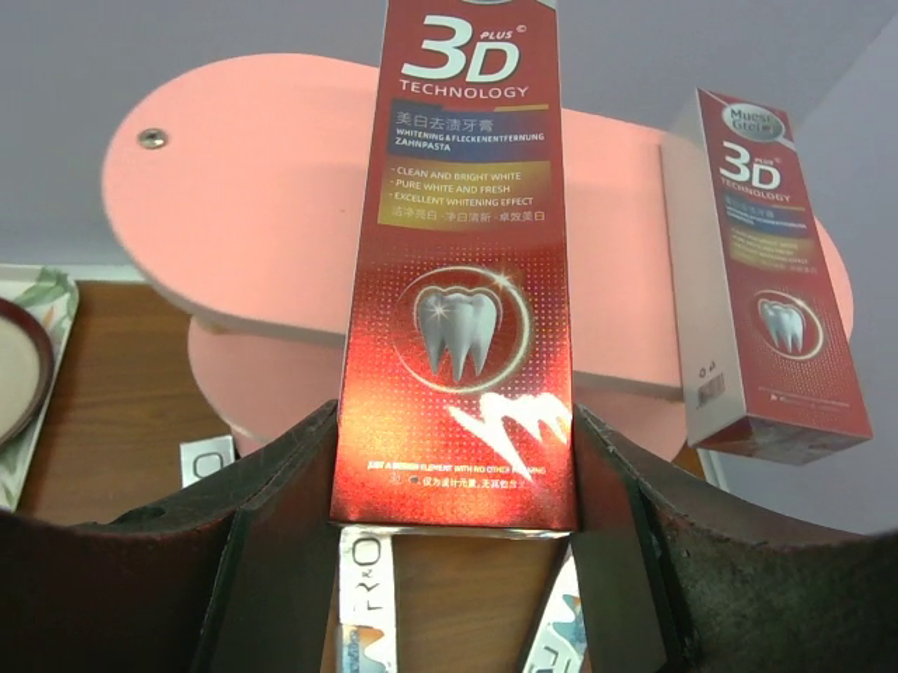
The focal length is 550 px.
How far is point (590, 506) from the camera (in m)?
0.111
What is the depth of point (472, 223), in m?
0.145
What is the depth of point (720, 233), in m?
0.253
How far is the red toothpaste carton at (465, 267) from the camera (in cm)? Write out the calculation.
Actual size ≈ 5.3 cm
Edge pixels: (357, 267), (566, 267)
Size in the image = 566 − 357 = 209 px
Depth = focal length × actual size ÷ size in the image = 550 × 5.3 ÷ 209 = 13.9 cm
